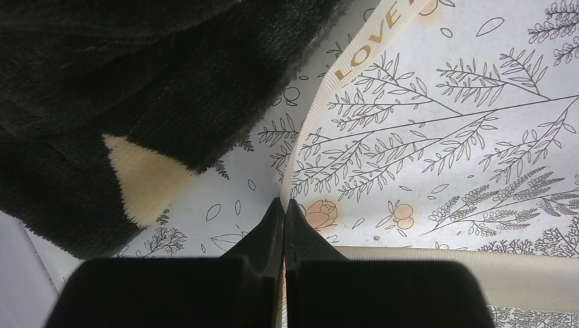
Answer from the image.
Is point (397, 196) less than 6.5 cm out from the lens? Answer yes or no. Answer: No
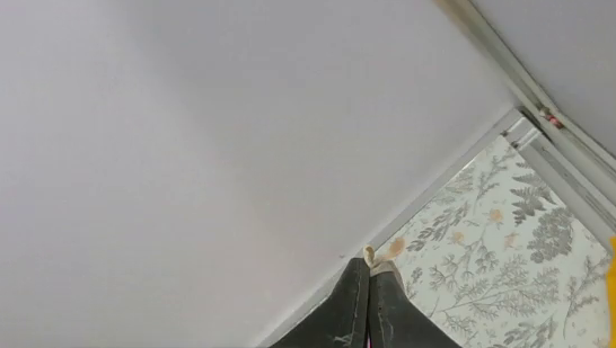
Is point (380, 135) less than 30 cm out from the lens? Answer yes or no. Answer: No
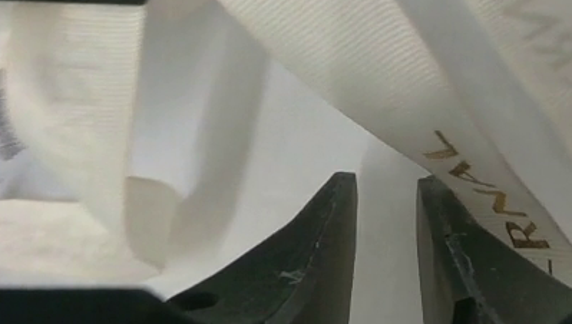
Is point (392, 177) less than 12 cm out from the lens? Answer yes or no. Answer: No
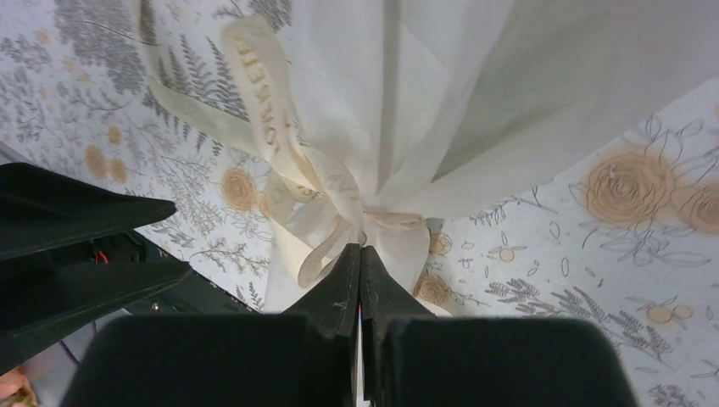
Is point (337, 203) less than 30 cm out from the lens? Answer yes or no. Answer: Yes
